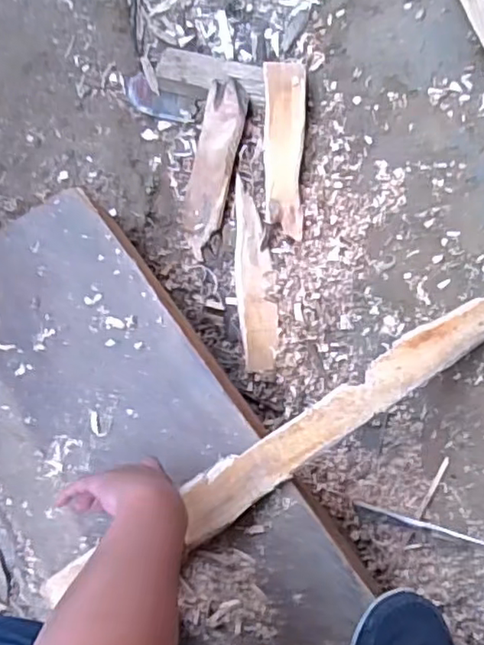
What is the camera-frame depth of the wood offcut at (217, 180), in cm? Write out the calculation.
Edges: (234, 79), (193, 256)
True size across the view ≈ 26.4 cm
Apparent size = √((234 - 193)² + (256 - 79)²) = 182 px
Focal length ≈ 610 px
Depth = focal length × true size / apparent size = 610 × 26.4 / 182 = 88.5 cm
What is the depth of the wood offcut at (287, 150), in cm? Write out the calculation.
Edges: (284, 62), (284, 233)
True size across the view ≈ 24.6 cm
Apparent size = 233 - 62 = 171 px
Depth = focal length × true size / apparent size = 610 × 24.6 / 171 = 87.8 cm
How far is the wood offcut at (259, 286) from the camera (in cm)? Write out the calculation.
Edges: (240, 176), (265, 374)
True size across the view ≈ 28.3 cm
Apparent size = √((265 - 240)² + (374 - 176)²) = 200 px
Depth = focal length × true size / apparent size = 610 × 28.3 / 200 = 86.3 cm
